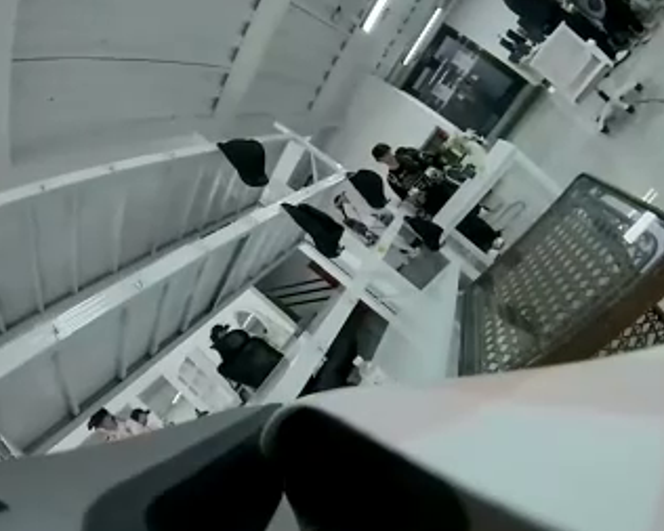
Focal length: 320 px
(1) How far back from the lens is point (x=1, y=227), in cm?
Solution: 60.9
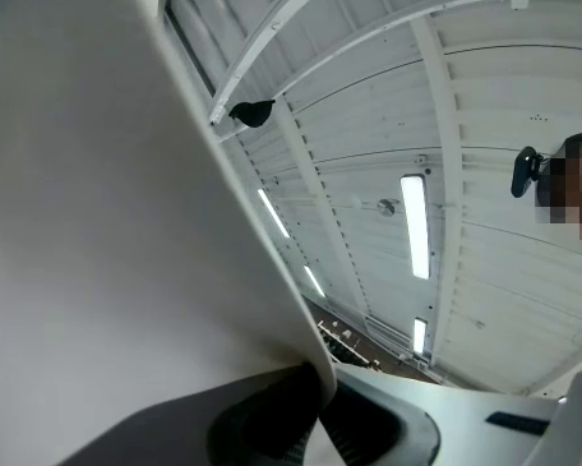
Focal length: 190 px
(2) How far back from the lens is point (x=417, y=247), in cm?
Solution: 158.6
